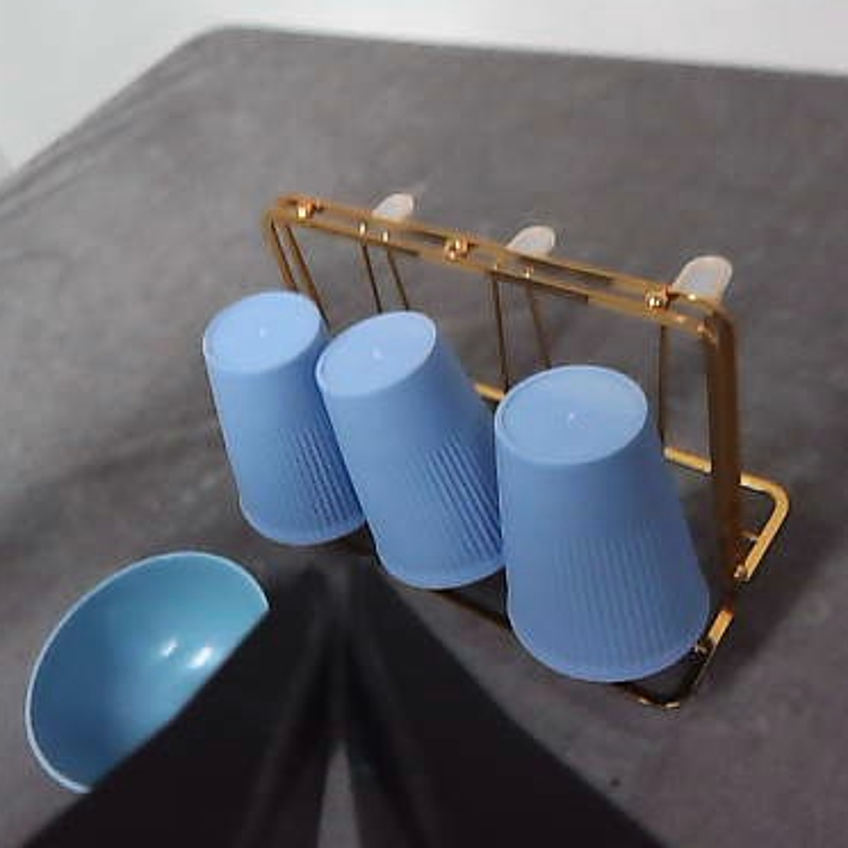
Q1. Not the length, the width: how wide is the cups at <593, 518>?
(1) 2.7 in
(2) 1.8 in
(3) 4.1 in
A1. 1

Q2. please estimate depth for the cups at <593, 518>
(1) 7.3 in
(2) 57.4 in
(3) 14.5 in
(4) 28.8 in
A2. 3

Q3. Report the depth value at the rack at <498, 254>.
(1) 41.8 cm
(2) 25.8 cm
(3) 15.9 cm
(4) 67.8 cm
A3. 1

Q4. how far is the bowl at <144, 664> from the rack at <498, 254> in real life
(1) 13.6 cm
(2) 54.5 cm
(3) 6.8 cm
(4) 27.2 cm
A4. 4

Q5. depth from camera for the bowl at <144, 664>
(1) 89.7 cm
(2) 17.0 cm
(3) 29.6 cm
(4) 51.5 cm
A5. 4

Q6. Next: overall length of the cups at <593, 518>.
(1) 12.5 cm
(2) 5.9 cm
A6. 1

